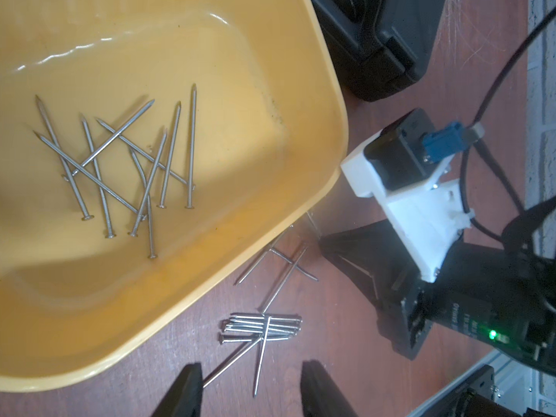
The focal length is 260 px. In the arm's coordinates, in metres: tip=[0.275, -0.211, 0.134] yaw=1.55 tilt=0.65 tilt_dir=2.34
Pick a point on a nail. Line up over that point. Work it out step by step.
Nail: pixel (41, 104)
Where the gripper would land: (181, 290)
Gap right in the image ≈ -0.083 m
Gap up in the image ≈ 0.116 m
Image right, in the arm's axes = (cos(yaw), sin(yaw)) = (cos(1.55), sin(1.55)) = (0.021, 1.000)
Image up, in the arm's axes = (-sin(yaw), cos(yaw)) = (-1.000, 0.021)
Move = gap right × image right + gap up × image up = -0.083 × (0.021, 1.000) + 0.116 × (-1.000, 0.021) = (-0.118, -0.081) m
Goal = tip + move = (0.275, -0.211) + (-0.118, -0.081) = (0.157, -0.292) m
Length of the move = √((-0.118)² + (-0.081)²) = 0.143 m
Lined up to begin with (within 0.02 m)? 0.143 ≥ 0.02, so no
